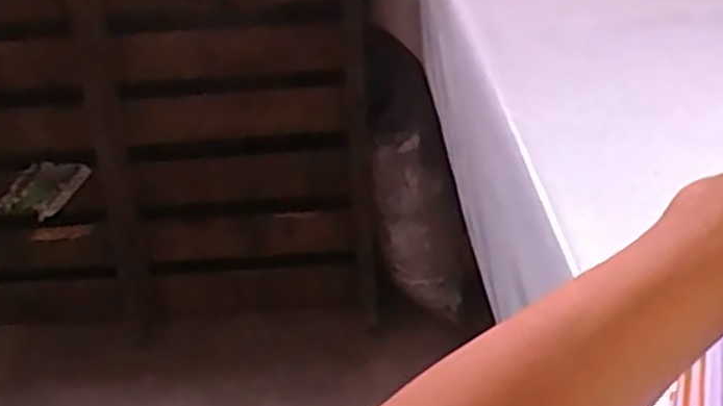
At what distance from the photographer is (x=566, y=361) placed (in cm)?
24.5

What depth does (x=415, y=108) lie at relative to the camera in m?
1.352

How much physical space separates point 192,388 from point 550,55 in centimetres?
96.2

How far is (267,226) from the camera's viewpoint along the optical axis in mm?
1501

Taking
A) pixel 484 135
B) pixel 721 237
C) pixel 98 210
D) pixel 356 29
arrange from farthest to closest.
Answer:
pixel 98 210, pixel 356 29, pixel 484 135, pixel 721 237

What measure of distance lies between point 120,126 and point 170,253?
0.268m

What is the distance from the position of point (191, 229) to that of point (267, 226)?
0.494 feet

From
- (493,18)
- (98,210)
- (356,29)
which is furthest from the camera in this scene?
(98,210)

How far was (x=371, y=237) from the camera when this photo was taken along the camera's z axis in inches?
57.72

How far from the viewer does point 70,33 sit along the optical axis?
1.338 metres

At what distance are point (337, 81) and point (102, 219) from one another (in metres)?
0.536

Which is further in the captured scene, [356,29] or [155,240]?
[155,240]

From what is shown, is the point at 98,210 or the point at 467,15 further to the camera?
the point at 98,210

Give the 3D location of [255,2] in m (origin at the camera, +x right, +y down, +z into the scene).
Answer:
(-0.185, -0.350, 1.330)

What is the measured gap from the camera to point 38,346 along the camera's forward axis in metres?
1.484

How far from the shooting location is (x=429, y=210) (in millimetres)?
1390

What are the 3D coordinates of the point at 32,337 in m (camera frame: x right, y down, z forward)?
(-0.650, 0.267, 1.485)

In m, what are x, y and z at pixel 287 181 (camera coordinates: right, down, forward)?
(-0.145, -0.041, 1.472)

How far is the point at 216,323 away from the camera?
4.993 ft

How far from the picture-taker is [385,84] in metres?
1.355

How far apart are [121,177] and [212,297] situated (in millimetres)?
296

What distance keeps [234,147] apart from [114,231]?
29.6 cm

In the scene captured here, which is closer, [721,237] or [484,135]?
[721,237]
